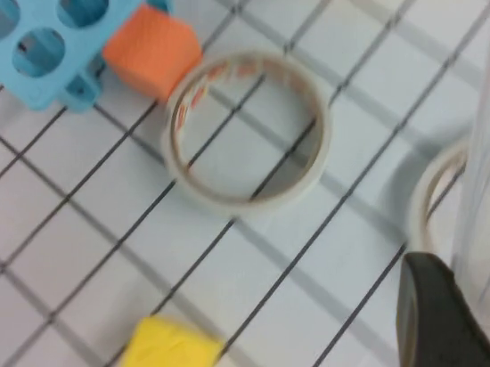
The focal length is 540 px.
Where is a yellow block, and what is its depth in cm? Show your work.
Position in the image: (161, 344)
Edges: (131, 341), (216, 341)
Apparent span = 216 − 131 = 85 px
Actual span ≈ 4.0 cm
Depth = focal length × actual span / apparent span = 540 × 4.0 / 85 = 25.4 cm
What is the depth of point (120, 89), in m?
0.318
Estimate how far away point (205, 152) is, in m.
0.304
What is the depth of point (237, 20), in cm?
32.9
